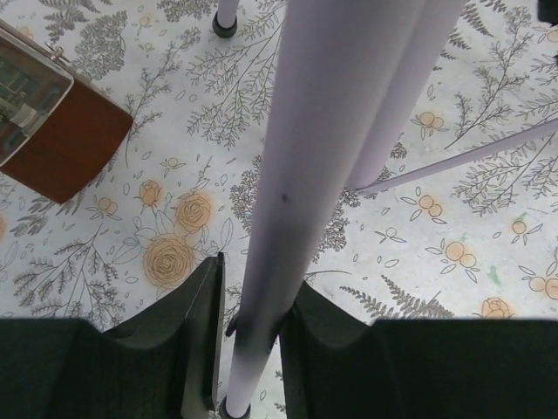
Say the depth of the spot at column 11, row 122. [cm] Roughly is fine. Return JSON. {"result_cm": 22}
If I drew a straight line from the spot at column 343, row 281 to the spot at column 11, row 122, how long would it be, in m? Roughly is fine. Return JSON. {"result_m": 0.24}
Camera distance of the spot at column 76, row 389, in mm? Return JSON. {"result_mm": 34}
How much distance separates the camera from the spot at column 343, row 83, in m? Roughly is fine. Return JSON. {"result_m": 0.05}
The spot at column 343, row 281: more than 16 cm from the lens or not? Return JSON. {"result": true}
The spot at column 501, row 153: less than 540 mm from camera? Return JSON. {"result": true}
